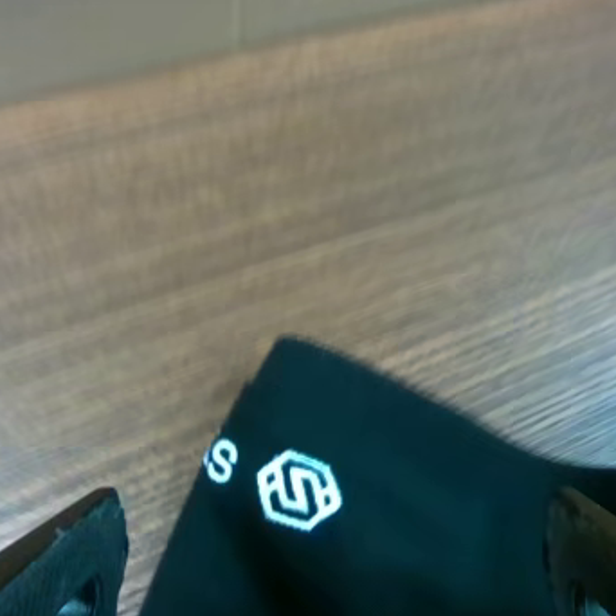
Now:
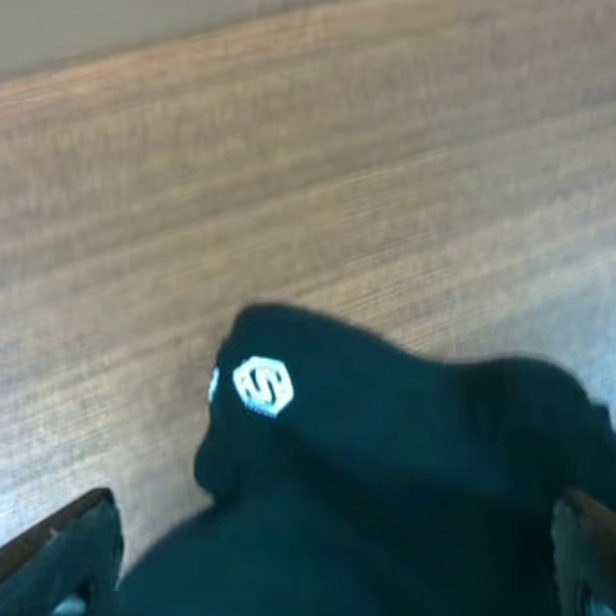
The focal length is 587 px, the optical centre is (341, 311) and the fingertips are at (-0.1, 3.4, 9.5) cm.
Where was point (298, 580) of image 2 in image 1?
out of view
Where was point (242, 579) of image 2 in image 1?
out of view
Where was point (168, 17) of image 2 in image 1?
[126, 46]
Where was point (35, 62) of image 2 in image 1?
out of view
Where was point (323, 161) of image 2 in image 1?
[322, 215]
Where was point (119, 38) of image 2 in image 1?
[65, 73]
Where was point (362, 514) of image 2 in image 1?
out of view
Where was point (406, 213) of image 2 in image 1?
[433, 279]
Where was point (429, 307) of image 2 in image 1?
[475, 399]
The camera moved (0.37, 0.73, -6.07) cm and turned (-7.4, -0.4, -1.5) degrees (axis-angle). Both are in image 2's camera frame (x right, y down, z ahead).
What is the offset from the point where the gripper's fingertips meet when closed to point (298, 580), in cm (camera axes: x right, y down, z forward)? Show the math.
Match in image 1: out of view, so can't triangulate
Depth ~ 18.0 cm
Right of the camera = (x - centre x) * depth / focal length = (298 - 341) * 18.0 / 587 = -1.3 cm
Down from the camera = (y - centre y) * depth / focal length = (580 - 311) * 18.0 / 587 = 8.2 cm
Offset = (right, down, depth) - fingertips = (-1.3, 8.2, 18.0) - (-0.1, 3.4, 9.5) = (-1.2, 4.8, 8.5) cm
Between the fingers? no
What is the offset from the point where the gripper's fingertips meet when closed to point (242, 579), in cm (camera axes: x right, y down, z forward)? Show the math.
Match in image 1: out of view, so can't triangulate
Depth ~ 17.8 cm
Right of the camera = (x - centre x) * depth / focal length = (242 - 341) * 17.8 / 587 = -3.0 cm
Down from the camera = (y - centre y) * depth / focal length = (579 - 311) * 17.8 / 587 = 8.1 cm
Offset = (right, down, depth) - fingertips = (-3.0, 8.1, 17.8) - (-0.1, 3.4, 9.5) = (-2.9, 4.7, 8.3) cm
Between the fingers? no
